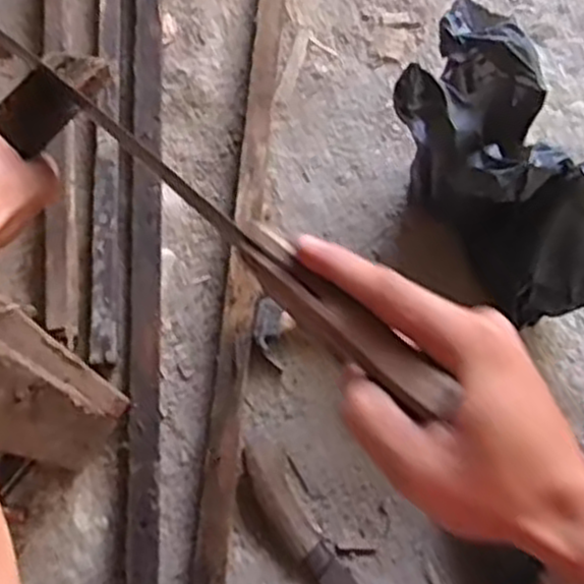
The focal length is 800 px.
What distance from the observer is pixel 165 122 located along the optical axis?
2.970 ft

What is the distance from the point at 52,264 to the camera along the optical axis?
0.810 metres

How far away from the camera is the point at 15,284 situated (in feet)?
2.793

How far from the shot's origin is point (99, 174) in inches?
33.33

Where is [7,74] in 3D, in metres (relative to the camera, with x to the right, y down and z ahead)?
(-0.326, -0.251, 0.906)

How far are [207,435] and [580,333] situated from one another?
0.408m

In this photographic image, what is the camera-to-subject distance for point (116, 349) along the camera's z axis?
2.689ft

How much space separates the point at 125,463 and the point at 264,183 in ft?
1.072

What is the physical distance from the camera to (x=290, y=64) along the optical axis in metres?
0.945

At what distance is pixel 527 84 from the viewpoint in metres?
0.713

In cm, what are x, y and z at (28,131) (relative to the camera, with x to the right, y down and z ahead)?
(-14.5, -9.0, 44.2)

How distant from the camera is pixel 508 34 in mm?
700

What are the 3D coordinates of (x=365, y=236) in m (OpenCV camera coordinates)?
(0.083, -0.065, 0.894)

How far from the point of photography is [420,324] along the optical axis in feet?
1.053
